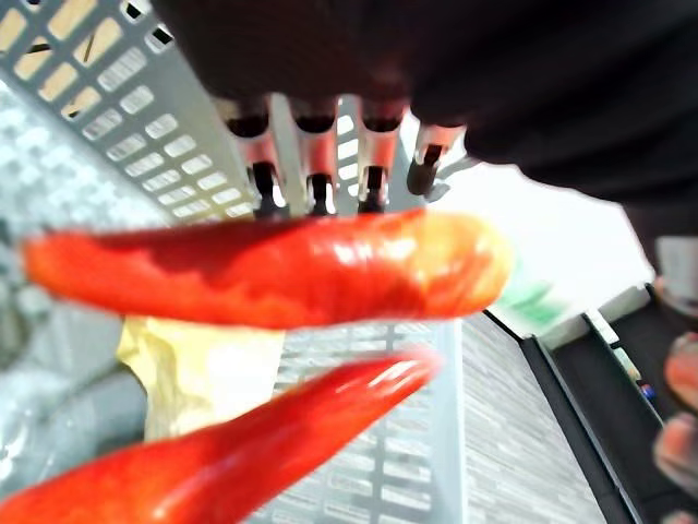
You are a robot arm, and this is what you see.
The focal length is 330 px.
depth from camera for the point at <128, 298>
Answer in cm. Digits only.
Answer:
11
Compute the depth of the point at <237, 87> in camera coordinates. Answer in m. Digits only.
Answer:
0.11
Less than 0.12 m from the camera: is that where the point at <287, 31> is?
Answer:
Yes
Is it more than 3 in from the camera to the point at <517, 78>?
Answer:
No
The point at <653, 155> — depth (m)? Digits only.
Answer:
0.06
